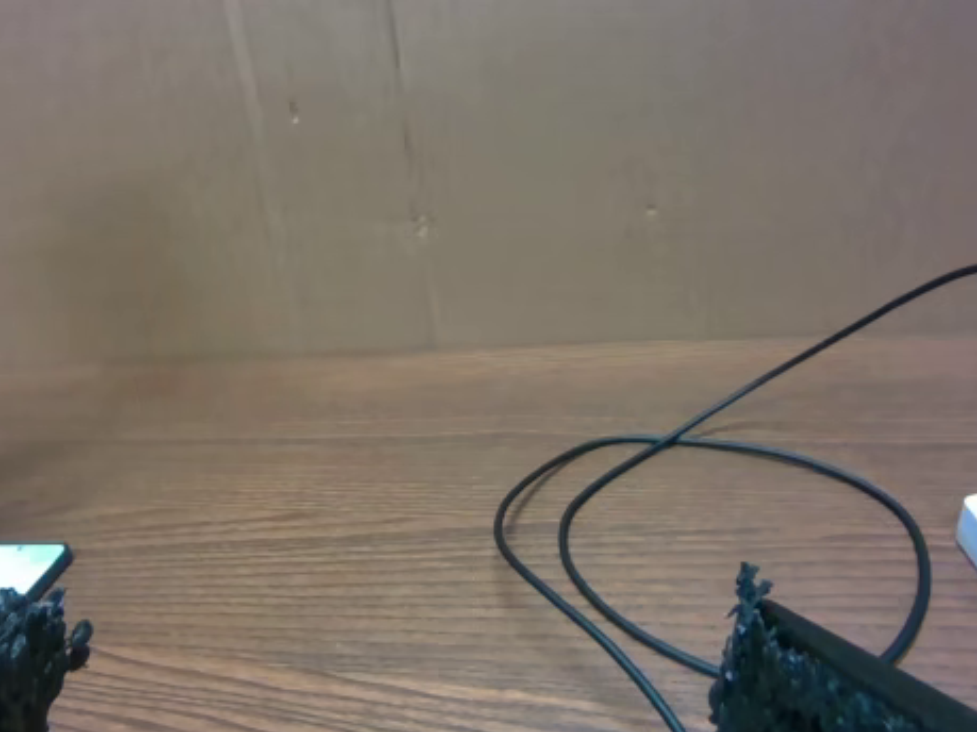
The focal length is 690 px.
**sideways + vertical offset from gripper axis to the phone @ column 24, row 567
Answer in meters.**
It's 0.23 m to the left and 0.21 m down in the gripper's frame.

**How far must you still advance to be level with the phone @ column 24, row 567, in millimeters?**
266 mm more.

